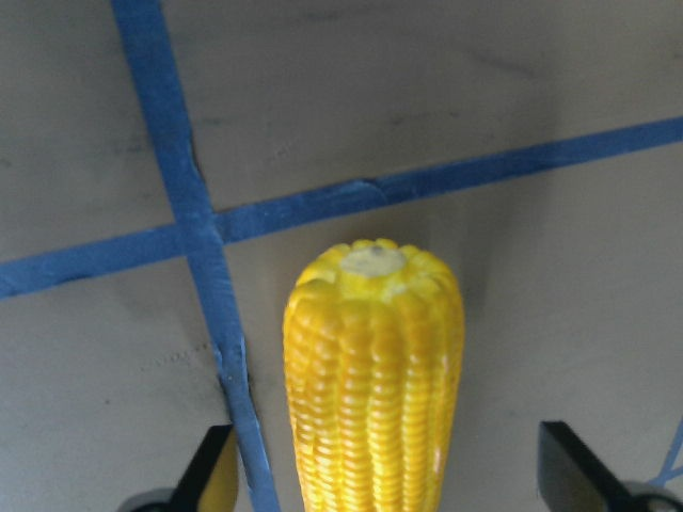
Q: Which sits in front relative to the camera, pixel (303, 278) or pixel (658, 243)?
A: pixel (303, 278)
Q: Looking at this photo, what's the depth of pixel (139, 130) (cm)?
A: 11.8
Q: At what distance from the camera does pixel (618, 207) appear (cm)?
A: 18.5
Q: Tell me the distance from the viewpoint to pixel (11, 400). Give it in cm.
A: 14.0
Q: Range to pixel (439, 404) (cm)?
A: 13.4
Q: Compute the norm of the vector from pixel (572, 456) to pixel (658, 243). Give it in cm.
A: 12.1
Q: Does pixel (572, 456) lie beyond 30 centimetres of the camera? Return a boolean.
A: false
